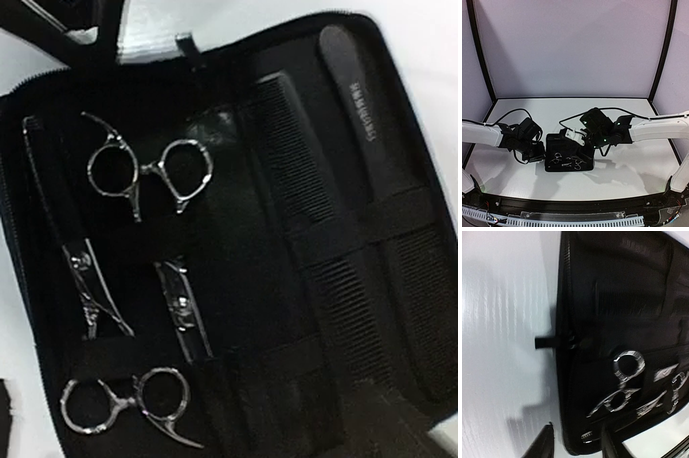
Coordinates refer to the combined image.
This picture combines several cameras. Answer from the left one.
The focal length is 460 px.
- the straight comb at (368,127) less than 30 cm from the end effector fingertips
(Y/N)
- Y.
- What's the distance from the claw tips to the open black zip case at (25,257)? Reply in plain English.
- That's about 11.6 cm.
